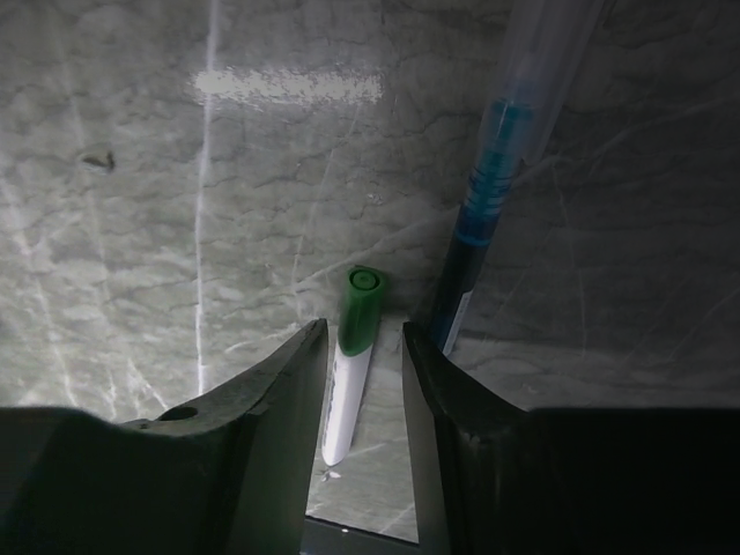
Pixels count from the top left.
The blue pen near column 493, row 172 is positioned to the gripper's right.
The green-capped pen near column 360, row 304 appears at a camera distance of 5.4 in.
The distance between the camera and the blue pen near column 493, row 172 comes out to 3.9 in.
